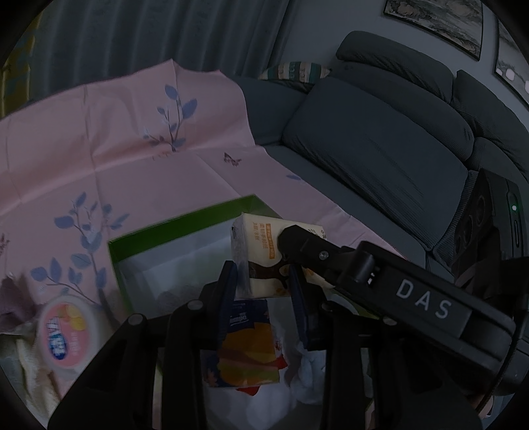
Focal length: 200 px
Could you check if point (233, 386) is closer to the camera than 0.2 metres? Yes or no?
yes
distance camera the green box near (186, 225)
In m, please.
I'd estimate 0.219 metres.
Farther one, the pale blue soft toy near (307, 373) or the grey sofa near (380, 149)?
The more distant is the grey sofa.
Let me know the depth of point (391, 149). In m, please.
Point (391, 149) sits about 0.512 metres away.
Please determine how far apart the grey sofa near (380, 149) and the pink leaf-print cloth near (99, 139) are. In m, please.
0.756 metres
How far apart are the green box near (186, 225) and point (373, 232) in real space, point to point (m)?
About 0.412 metres, straight-line.
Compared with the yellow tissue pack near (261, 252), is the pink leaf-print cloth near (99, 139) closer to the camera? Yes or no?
no
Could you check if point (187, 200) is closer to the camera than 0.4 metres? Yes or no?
yes
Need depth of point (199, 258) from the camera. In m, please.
Maybe 0.252 metres.
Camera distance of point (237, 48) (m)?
Maybe 0.832 metres.
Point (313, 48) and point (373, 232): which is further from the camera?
I'd go with point (313, 48).
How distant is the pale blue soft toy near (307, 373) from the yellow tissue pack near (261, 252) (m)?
Straight line: 0.116 metres.
